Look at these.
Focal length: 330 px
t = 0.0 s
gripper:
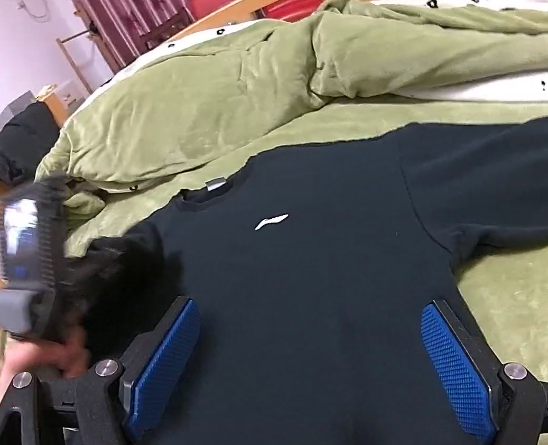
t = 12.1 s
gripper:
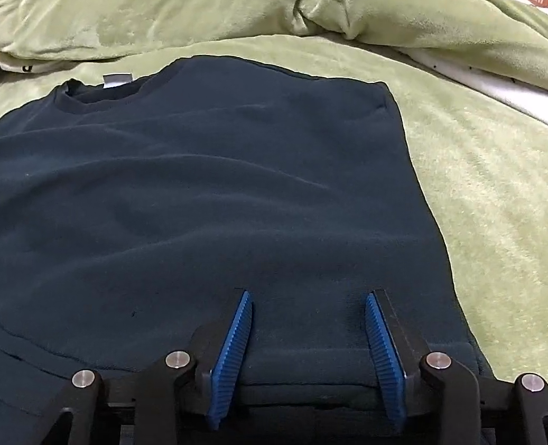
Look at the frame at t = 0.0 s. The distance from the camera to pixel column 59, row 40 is 164.7 cm.
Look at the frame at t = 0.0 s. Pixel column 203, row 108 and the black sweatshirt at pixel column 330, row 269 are 50.0 cm apart.
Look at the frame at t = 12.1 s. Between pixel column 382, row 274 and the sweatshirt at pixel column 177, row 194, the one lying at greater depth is the sweatshirt at pixel column 177, row 194.
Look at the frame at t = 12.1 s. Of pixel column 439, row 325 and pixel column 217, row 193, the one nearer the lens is pixel column 439, row 325.
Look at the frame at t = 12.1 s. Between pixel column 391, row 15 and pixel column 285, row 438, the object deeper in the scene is pixel column 391, row 15.
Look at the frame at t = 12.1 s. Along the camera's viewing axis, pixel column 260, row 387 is 10.0 cm out.
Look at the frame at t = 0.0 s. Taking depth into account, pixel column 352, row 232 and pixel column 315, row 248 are 4.3 cm apart.
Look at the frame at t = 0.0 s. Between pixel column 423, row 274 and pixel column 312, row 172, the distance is 23.5 cm.
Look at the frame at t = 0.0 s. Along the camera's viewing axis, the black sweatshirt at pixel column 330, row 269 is 31.9 cm out.
